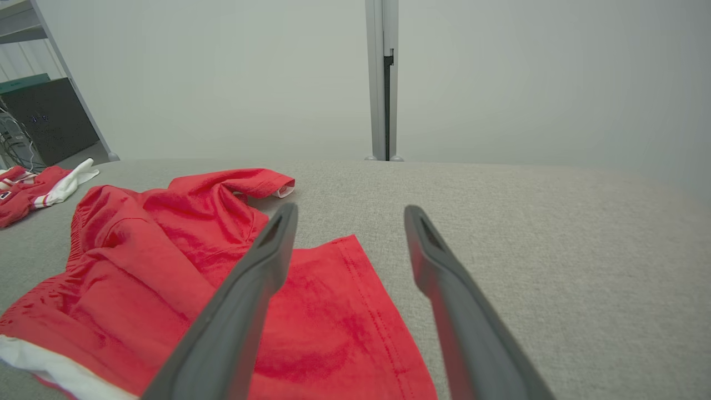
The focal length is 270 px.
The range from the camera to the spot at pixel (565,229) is 257 millimeters.
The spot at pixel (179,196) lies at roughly 290 millimeters from the camera.
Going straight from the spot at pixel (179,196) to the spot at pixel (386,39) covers 518 millimeters.
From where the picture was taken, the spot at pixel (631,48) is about 483 millimeters away.
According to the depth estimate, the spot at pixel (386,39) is 581 millimeters from the camera.
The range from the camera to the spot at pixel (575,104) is 556 millimeters.
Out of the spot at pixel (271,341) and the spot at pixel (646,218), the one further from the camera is the spot at pixel (646,218).
